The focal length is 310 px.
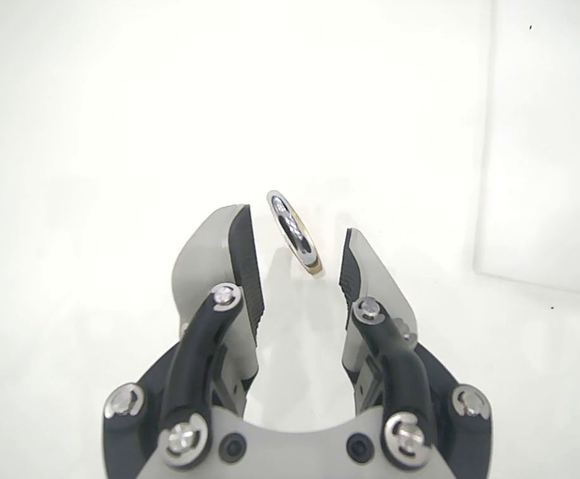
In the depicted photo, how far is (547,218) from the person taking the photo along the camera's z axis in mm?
170

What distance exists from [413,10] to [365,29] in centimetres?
3.6

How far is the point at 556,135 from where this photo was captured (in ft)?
0.57

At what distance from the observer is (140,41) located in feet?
0.71

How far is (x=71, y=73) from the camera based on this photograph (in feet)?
0.71

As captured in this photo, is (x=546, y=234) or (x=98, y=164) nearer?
(x=546, y=234)

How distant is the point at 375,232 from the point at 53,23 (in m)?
0.29

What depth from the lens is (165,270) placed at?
19.3 centimetres

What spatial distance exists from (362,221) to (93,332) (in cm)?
18.3

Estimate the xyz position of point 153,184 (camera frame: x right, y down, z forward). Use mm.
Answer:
(-89, -36, 201)

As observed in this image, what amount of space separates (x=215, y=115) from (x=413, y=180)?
0.439 feet

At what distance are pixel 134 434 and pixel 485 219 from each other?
0.635 feet

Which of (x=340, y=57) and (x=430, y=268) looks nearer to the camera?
(x=430, y=268)

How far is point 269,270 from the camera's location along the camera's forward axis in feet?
0.61

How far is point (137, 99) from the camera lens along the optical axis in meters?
0.21

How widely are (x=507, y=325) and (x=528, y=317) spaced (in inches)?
0.54

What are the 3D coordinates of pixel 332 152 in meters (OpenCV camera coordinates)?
(0.027, -0.055, 0.190)

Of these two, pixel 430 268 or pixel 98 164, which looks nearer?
pixel 430 268

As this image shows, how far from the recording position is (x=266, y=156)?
0.639 feet

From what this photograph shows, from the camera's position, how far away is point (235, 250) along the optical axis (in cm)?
9.8

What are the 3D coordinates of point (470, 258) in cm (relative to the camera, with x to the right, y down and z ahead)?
(10.6, 1.1, 17.4)
